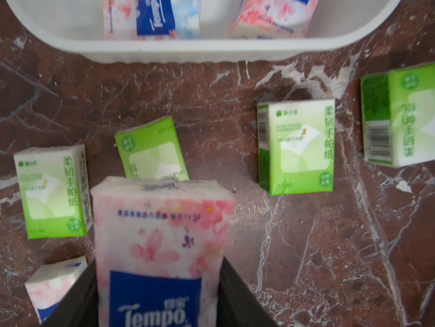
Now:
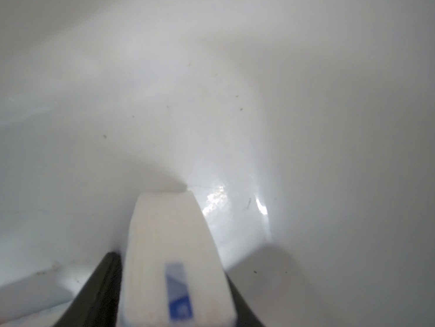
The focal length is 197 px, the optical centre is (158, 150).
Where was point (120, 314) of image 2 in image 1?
moved
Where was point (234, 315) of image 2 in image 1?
on the gripper
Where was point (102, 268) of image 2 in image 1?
on the gripper
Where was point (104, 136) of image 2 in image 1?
out of view
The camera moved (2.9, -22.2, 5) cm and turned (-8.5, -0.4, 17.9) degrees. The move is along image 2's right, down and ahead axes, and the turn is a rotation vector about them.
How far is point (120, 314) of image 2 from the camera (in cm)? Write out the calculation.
Same point in image 1: it moved, so can't triangulate
Estimated depth: about 4.7 cm
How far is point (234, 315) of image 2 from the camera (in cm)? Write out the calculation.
Same point in image 1: it moves with the camera, so can't triangulate
Estimated depth: about 5.7 cm
